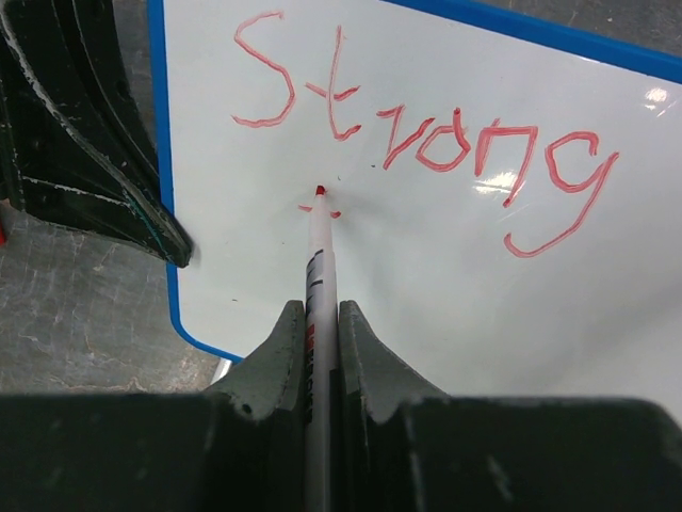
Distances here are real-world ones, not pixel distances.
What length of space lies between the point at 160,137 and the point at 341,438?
0.149m

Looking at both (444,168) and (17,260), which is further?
(17,260)

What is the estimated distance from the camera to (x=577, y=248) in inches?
6.90

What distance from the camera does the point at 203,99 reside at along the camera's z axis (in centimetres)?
17.4

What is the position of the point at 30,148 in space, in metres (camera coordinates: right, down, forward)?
(-0.137, -0.047, 0.198)

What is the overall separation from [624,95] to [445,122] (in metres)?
0.053

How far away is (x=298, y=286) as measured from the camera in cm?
22.7

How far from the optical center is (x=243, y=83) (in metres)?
0.167

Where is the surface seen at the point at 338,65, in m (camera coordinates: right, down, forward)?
(-0.001, -0.064, 0.155)

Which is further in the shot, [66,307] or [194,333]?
[66,307]

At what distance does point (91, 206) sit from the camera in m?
0.218

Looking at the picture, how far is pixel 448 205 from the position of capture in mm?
178

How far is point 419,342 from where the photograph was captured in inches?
9.03

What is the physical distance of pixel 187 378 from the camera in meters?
0.302

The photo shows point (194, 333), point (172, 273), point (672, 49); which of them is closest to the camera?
point (172, 273)

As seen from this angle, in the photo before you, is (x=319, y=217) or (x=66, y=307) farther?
(x=66, y=307)

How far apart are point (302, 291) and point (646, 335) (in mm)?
151

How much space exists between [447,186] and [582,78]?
0.054 metres

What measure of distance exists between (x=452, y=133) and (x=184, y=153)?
0.109 meters

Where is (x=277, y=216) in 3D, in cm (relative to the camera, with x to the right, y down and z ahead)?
(-2.8, -1.8, 20.2)

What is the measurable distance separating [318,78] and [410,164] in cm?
4.5

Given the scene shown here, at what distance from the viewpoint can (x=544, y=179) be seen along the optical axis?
0.532 feet

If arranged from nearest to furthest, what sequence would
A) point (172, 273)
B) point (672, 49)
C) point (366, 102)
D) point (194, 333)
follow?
point (366, 102)
point (172, 273)
point (194, 333)
point (672, 49)
